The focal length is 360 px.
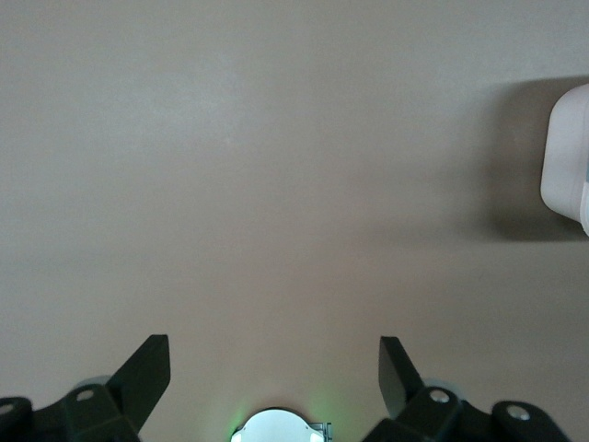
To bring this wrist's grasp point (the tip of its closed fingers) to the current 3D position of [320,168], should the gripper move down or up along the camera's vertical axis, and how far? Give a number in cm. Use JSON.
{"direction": "up", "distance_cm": 15.5}

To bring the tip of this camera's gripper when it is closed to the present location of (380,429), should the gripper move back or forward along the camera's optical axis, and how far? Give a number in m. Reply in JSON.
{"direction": "back", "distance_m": 0.076}

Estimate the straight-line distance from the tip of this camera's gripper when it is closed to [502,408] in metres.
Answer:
0.095

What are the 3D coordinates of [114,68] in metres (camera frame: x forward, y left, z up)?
(0.569, 0.294, 0.252)

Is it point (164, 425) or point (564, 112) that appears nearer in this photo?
point (564, 112)

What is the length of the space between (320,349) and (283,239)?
22.4 centimetres

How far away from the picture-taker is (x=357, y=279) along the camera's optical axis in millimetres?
631

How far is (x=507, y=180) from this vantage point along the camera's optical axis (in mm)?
575

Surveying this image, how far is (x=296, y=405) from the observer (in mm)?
695

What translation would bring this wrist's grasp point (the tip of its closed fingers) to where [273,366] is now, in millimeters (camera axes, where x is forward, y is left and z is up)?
(522, 35, -210)

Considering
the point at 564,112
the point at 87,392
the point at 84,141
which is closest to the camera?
the point at 87,392

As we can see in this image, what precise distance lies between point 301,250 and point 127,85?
395mm

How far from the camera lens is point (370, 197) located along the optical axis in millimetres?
598

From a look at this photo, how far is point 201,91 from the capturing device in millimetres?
573

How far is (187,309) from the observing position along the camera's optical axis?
66.7 centimetres

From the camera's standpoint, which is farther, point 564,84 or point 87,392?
point 564,84

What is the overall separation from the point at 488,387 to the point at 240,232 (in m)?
0.543

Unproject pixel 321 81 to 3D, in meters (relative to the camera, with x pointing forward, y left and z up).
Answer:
(0.560, -0.038, 0.226)

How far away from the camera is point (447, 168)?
578 mm

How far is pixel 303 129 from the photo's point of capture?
0.579 metres

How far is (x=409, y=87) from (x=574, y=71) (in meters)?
0.242

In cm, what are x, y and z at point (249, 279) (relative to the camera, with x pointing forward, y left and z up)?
(64.7, 8.6, -9.8)

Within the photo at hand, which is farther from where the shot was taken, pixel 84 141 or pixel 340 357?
pixel 340 357

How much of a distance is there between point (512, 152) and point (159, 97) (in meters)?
0.574

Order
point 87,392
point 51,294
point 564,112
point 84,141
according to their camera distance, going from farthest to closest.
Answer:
point 51,294 → point 84,141 → point 564,112 → point 87,392

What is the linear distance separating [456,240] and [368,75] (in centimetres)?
31.0

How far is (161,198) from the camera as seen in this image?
2.030 ft
